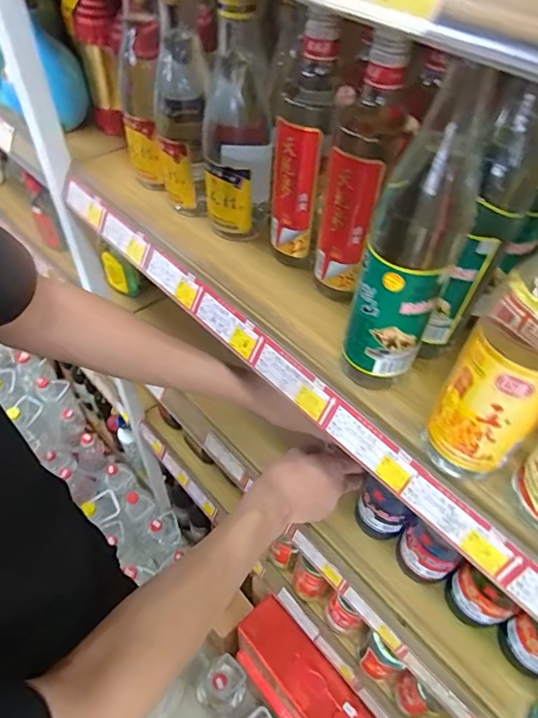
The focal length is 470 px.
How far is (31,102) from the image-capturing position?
1.833ft

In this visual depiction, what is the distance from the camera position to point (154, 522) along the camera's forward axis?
1347 mm

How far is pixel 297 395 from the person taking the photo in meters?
0.437

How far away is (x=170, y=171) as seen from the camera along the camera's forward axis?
0.537 m

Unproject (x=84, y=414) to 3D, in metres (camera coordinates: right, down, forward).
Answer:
(-0.658, 0.198, 1.667)

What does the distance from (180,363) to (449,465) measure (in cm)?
31.5

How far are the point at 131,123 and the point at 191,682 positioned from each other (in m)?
1.334

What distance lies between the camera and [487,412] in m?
0.301

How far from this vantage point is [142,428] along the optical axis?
108.3 cm

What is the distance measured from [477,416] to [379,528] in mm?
338

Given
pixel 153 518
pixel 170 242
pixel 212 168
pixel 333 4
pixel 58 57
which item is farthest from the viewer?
pixel 153 518

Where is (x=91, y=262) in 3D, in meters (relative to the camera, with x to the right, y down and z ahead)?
(-0.280, -0.151, 0.743)

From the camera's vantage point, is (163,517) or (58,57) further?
(163,517)

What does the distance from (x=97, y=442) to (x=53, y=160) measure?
1.092 meters

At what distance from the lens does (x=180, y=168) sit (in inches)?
20.80

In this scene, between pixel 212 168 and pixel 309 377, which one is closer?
pixel 309 377

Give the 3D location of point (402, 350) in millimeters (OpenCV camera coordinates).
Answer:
(105, -6, 374)

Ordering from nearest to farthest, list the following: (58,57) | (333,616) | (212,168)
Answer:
(212,168), (58,57), (333,616)

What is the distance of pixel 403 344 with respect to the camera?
36.8cm

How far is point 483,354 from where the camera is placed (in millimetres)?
285

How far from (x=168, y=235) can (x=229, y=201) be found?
92mm

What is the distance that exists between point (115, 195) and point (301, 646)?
0.849 metres

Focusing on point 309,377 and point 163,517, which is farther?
point 163,517
